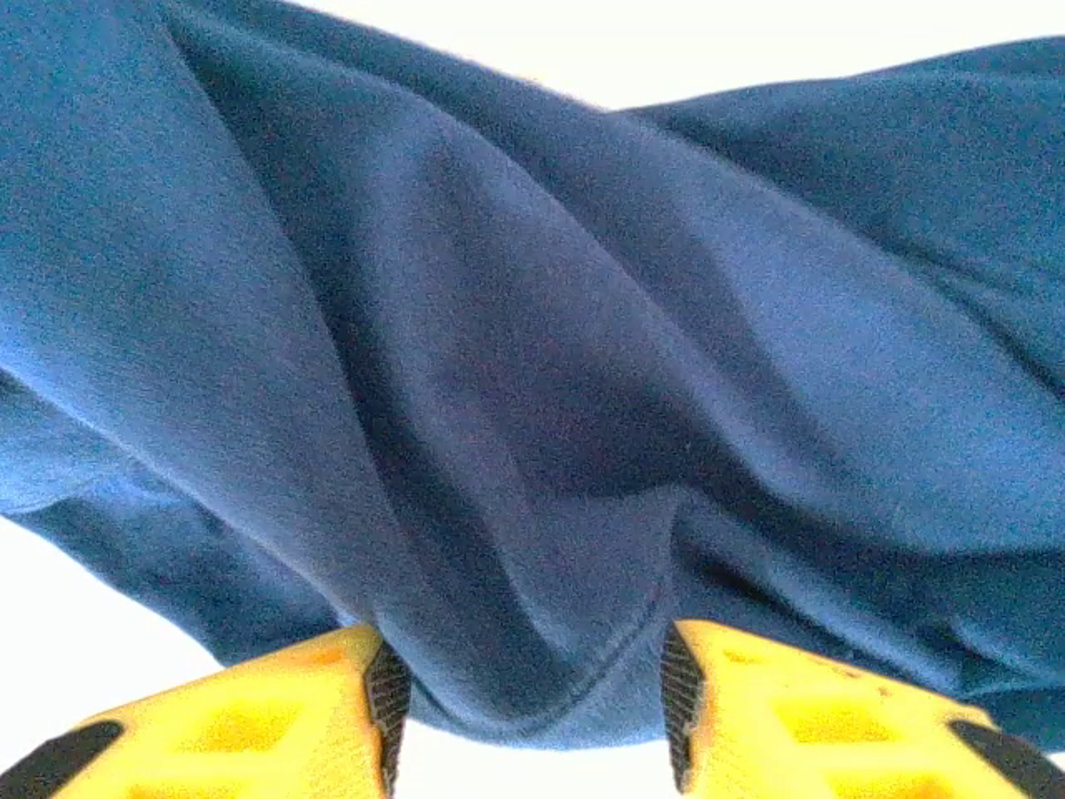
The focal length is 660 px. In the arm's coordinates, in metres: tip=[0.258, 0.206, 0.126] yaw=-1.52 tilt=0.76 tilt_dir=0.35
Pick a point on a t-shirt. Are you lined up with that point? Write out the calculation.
T-shirt: pixel (549, 383)
Going straight down, the gripper lands at: (595, 633)
Error right in the picture ≈ -0.010 m
Error up in the picture ≈ 0.057 m
Picture right, in the arm's axes = (cos(yaw), sin(yaw)) = (cos(-1.52), sin(-1.52)) = (0.051, -0.999)
Picture up, in the arm's axes = (-sin(yaw), cos(yaw)) = (0.999, 0.051)
Move = error right × picture right + error up × picture up = -0.010 × (0.051, -0.999) + 0.057 × (0.999, 0.051) = (0.056, 0.013) m
Goal = tip + move = (0.258, 0.206) + (0.056, 0.013) = (0.314, 0.219) m
Distance to move = √(0.056² + 0.013²) = 0.057 m
Lined up (within 0.02 m)? 0.057 ≥ 0.02, so no
